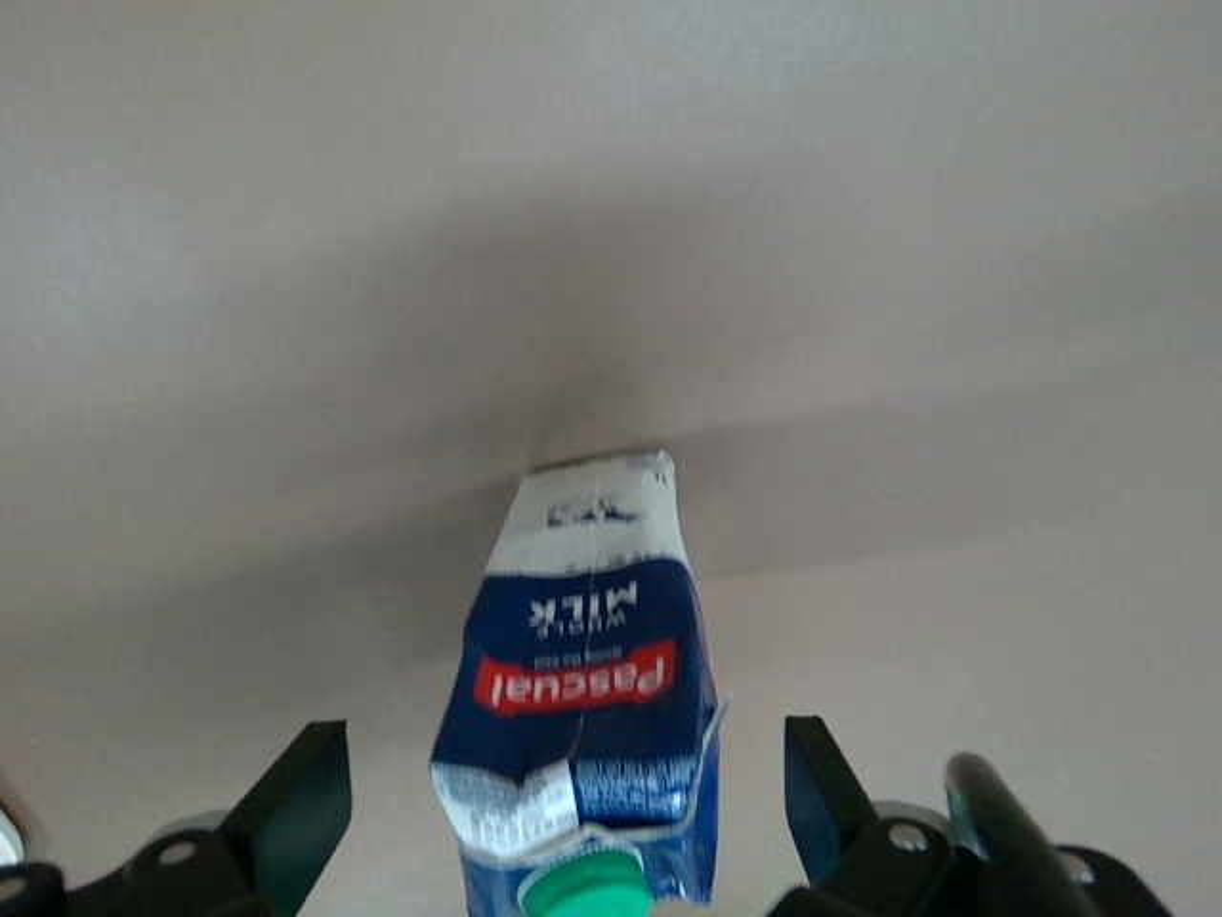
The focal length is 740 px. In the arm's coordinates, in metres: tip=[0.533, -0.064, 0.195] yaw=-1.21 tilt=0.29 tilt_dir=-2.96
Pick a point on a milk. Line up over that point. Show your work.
Milk: pixel (583, 667)
Going straight down, the gripper lands at: (609, 420)
Error right in the picture ≈ 0.000 m
Error up in the picture ≈ -0.013 m
Picture right, in the arm's axes = (cos(yaw), sin(yaw)) = (cos(-1.21), sin(-1.21)) = (0.353, -0.936)
Picture up, in the arm's axes = (-sin(yaw), cos(yaw)) = (0.936, 0.353)
Move = error right × picture right + error up × picture up = 0.000 × (0.353, -0.936) + (-0.013) × (0.936, 0.353) = (-0.012, -0.005) m
Target = tip + move = (0.533, -0.064) + (-0.012, -0.005) = (0.521, -0.069) m
Length of the move = √((-0.012)² + (-0.005)²) = 0.013 m
Lined up before the move (within 0.02 m)? 0.013 < 0.02, so yes
